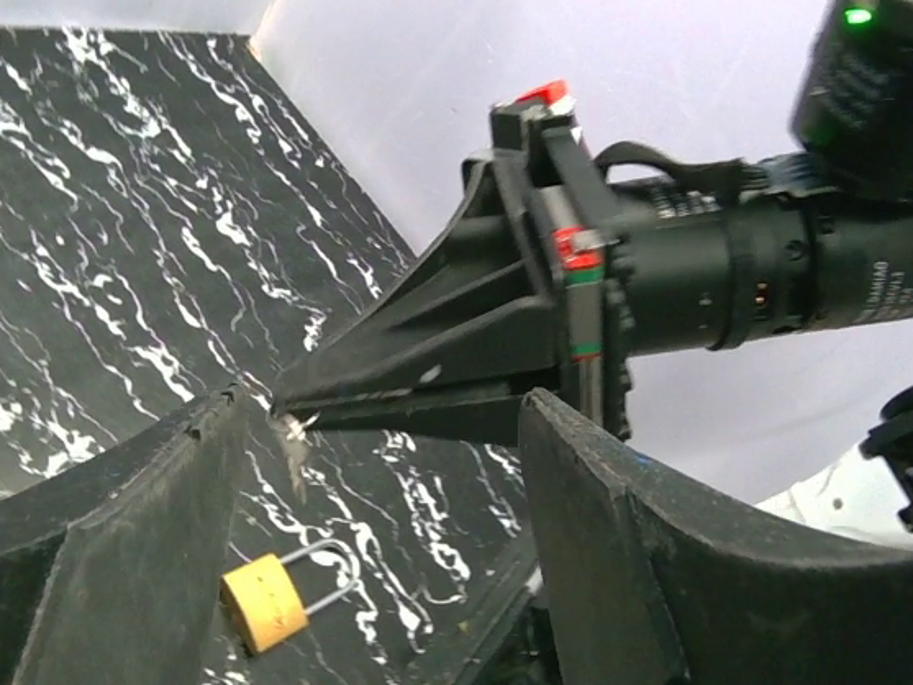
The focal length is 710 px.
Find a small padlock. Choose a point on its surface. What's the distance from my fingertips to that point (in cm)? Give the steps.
Where the fingertips would meet: at (379, 401), depth ~ 14.9 cm
Small padlock: at (261, 597), depth ~ 49.1 cm
Ahead = object depth - fingertip depth = 49.1 - 14.9 = 34.2 cm
Right of the fingertips ~ -8.7 cm
Down from the fingertips ~ 17.8 cm
Straight-line distance = sqrt(ahead**2 + right**2 + down**2) = sqrt(34.2**2 + (-8.7)**2 + 17.8**2) = 39.5 cm
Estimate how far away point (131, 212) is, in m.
0.65
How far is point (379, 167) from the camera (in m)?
0.92
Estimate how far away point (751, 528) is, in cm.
7.5
